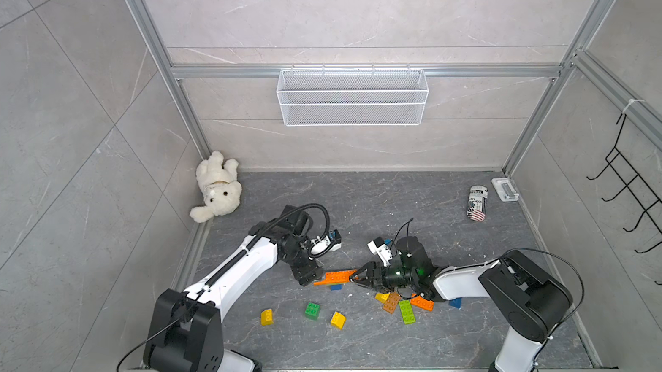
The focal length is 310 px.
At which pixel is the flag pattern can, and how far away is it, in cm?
(477, 193), 111.1 cm
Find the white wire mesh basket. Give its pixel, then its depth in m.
(398, 101), 0.955 m
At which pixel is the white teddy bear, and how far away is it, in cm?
(221, 188), 105.3 cm
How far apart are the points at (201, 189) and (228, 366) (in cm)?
73.6
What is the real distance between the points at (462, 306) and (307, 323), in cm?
44.8
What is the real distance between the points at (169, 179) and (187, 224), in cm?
17.8
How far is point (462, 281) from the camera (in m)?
0.615
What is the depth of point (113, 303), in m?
0.741
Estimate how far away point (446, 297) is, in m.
0.683
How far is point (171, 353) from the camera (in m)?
0.441
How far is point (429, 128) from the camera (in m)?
1.116
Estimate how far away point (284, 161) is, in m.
1.248
